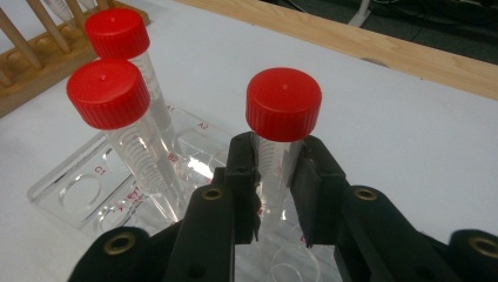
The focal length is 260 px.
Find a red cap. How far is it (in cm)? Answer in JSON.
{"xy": [284, 93], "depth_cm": 5.8}
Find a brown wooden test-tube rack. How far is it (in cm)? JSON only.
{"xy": [46, 58], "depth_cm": 25.9}
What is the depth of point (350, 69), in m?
0.269
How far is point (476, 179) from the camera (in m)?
0.192
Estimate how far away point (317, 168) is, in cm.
7.7
